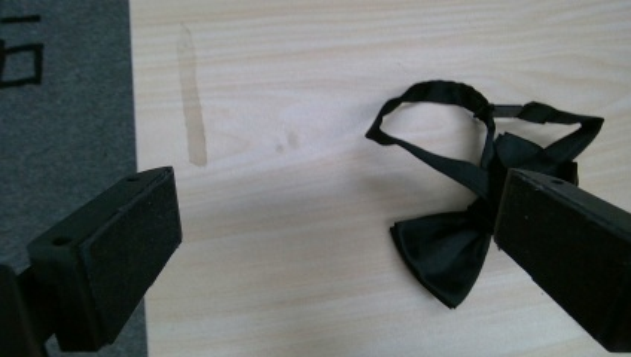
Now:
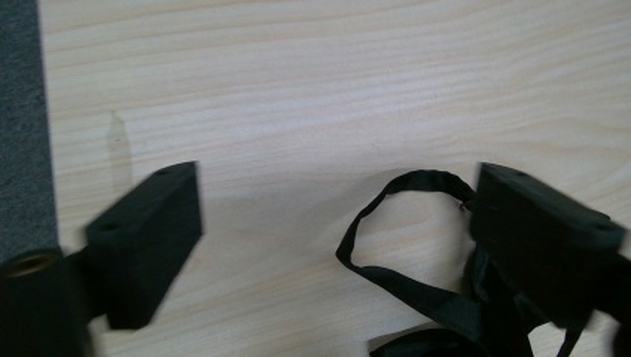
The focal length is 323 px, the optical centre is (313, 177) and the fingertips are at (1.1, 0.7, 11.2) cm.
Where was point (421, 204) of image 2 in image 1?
[438, 115]
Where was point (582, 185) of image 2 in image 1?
[585, 110]
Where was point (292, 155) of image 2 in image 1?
[329, 66]
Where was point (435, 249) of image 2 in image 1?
[450, 150]
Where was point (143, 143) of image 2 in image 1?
[206, 49]
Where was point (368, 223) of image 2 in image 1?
[391, 123]
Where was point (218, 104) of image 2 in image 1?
[269, 23]
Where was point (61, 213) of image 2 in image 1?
[138, 102]
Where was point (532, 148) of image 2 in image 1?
[539, 76]
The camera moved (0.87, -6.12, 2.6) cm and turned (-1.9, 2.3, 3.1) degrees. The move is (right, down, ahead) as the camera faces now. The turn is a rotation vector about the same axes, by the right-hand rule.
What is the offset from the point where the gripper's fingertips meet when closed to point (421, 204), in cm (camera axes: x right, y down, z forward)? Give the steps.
Match in image 1: (438, 115)
Lens distortion: small
Without the rotation = (438, 115) rotated by (1.9, -2.3, -3.1) degrees = (420, 99)
Shift in y = 99 - 204 = -105 px
Pixels from centre = 99 - 177 = -78 px
Depth = (focal length * move down - pixels from centre * move ahead) / shift = (323 * (-6.12) - (-78) * 2.6) / (-105) = (-1976.76 - (-202.8)) / (-105) = -1773.96 / (-105) = 16.9 cm
Right of the camera = (x - centre x) * depth / focal length = (421 - 313) * 16.9 / 323 = 5.7 cm
Down from the camera = (y - centre y) * depth / focal length = (204 - 177) * 16.9 / 323 = 1.4 cm
From the fingertips = (right, down, depth) - fingertips = (5.7, 1.4, 16.9) - (1.1, 0.7, 11.2) = (4.6, 0.7, 5.7) cm
If I closed now, would that point be between the fingertips? no
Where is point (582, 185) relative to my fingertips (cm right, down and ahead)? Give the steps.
Match in image 1: (585, 110)
Lens distortion: small
Without the rotation = (585, 110) rotated by (1.9, -2.3, -3.1) degrees = (561, 87)
Shift in y = 87 - 185 = -98 px
Pixels from centre = 87 - 177 = -90 px
Depth = (focal length * move down - pixels from centre * move ahead) / shift = (323 * (-6.12) - (-90) * 2.6) / (-98) = (-1976.76 - (-234)) / (-98) = -1742.76 / (-98) = 17.8 cm
Right of the camera: about 15.0 cm
Down from the camera: about 0.4 cm
From the fingertips = (right, down, depth) - fingertips = (15.0, 0.4, 17.8) - (1.1, 0.7, 11.2) = (13.9, -0.3, 6.6) cm
If I closed now, would that point be between the fingertips? no
